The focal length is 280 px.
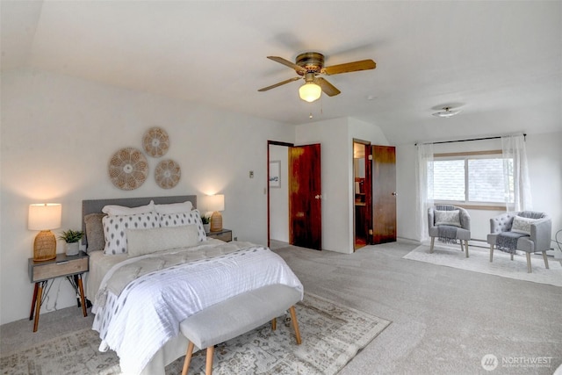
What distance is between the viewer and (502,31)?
87.4 inches

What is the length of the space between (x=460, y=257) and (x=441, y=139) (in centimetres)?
251

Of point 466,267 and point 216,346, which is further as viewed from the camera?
point 466,267

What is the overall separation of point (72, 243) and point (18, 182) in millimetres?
811

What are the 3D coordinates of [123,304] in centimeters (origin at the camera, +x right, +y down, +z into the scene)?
(-113, 84, 199)

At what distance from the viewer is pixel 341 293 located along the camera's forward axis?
3.43 m

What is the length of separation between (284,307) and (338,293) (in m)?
1.40

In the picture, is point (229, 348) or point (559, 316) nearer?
point (229, 348)

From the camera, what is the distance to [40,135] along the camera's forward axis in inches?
117

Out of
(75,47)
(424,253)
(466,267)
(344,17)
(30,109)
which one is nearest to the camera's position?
(344,17)

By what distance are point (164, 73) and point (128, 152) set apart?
118 centimetres

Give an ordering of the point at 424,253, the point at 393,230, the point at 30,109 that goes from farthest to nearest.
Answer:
the point at 393,230, the point at 424,253, the point at 30,109

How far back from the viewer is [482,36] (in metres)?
2.30

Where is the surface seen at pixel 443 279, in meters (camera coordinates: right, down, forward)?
(2.27, 1.28, 3.88)

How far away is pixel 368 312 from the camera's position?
9.66 feet

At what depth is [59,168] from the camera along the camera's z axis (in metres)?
3.10

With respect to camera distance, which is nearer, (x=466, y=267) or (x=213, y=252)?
(x=213, y=252)

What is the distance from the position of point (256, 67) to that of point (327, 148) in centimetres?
293

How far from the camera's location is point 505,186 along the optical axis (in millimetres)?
5270

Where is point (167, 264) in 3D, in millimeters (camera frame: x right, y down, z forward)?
(-981, 667, 2404)

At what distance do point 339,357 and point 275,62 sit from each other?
2673 millimetres

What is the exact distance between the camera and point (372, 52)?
2592mm

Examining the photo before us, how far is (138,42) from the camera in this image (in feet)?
7.77
